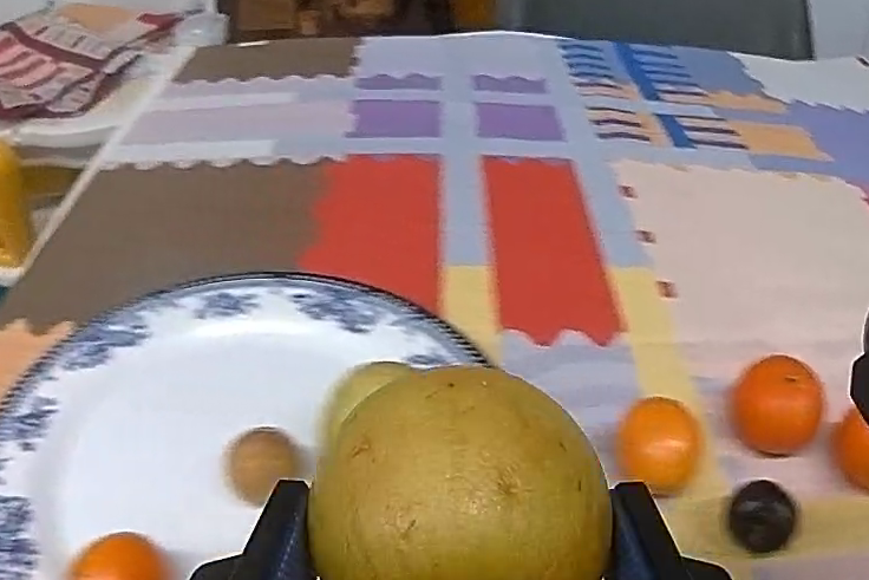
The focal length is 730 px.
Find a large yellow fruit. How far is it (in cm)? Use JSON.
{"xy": [463, 516], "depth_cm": 9.4}
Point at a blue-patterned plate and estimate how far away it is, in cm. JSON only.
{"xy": [138, 339], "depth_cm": 30.5}
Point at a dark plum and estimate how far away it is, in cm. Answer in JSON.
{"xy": [760, 516], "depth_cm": 23.2}
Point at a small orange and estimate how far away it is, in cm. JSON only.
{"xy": [117, 578], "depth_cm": 19.3}
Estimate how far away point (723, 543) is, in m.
0.25
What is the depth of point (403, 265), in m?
0.37
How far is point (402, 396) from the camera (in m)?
0.11
